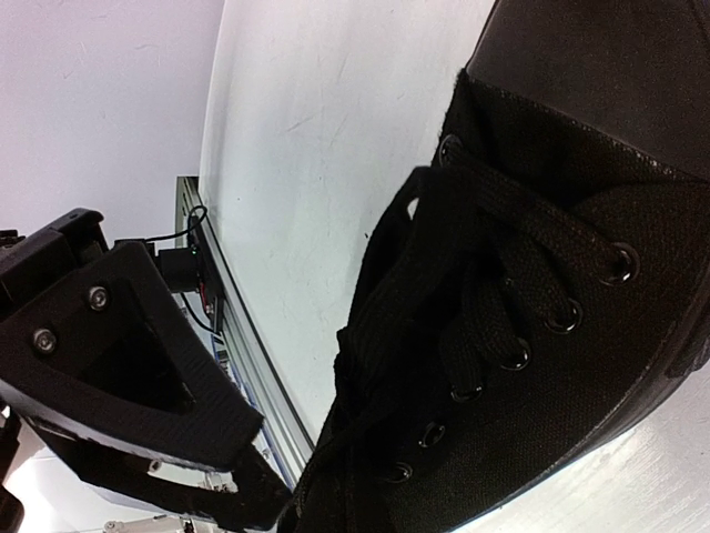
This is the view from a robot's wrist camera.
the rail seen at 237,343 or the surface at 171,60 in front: The rail seen at 237,343.
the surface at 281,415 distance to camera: 31.0 centimetres.
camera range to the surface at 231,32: 41.1 centimetres.
